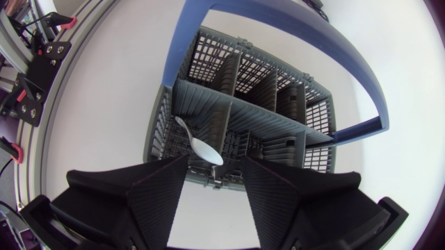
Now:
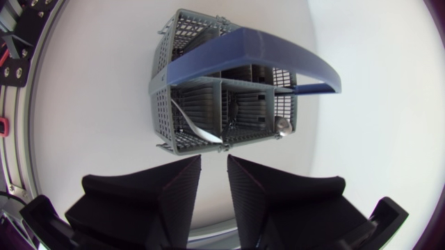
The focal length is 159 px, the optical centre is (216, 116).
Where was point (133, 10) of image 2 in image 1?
[140, 62]
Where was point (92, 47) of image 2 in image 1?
[100, 100]
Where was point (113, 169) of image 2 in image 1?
hidden
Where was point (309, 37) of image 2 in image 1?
[340, 67]
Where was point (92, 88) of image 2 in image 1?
[99, 141]
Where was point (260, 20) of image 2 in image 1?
[284, 57]
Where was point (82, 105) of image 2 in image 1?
[90, 156]
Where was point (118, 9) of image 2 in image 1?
[126, 61]
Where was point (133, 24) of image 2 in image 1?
[140, 77]
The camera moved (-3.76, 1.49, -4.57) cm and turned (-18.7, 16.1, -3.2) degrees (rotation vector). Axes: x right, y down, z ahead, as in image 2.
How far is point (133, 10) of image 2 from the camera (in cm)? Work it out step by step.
Match in image 1: (140, 62)
Lens distortion: too large to triangulate
Depth by eye ≈ 20.0 cm
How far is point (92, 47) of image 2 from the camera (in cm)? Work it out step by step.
Match in image 1: (100, 100)
Lens distortion: too large to triangulate
Depth by eye ≈ 17.2 cm
